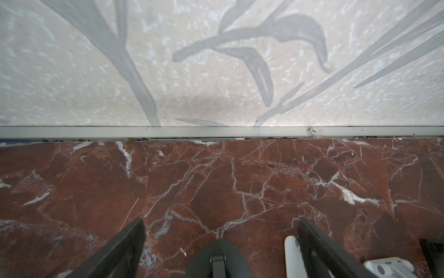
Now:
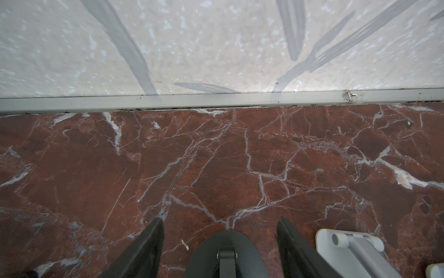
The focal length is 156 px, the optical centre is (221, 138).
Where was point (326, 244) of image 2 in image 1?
[292, 248]
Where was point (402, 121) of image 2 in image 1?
[347, 152]
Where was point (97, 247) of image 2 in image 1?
hidden
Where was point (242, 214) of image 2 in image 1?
[229, 225]
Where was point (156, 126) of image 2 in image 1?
[160, 154]
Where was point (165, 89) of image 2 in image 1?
[167, 122]
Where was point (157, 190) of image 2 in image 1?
[161, 207]
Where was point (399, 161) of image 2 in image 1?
[345, 182]
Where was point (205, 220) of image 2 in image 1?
[200, 231]
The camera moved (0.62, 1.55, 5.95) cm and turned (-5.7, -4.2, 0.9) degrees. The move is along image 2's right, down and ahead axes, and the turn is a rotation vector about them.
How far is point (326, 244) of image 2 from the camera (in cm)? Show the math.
In image 1: (292, 248)
Lens distortion: small, but non-square pixels can throw off triangulation
Depth by eye ≈ 16.5 cm
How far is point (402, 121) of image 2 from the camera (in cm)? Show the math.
In image 1: (347, 152)
Lens distortion: small
With the camera's turn undone = (347, 152) rotated by (5.7, 4.2, -0.9) degrees = (367, 135)
Shift in x = 367 - 402 = -35 px
Pixels from centre = 367 - 221 = 146 px
Depth = (focal length * move right - pixels from centre * move ahead) / shift = (156 * 0.62 - 146 * 5.95) / (-35) = (96.72 - 868.7) / (-35) = -771.98 / (-35) = 22.1 cm
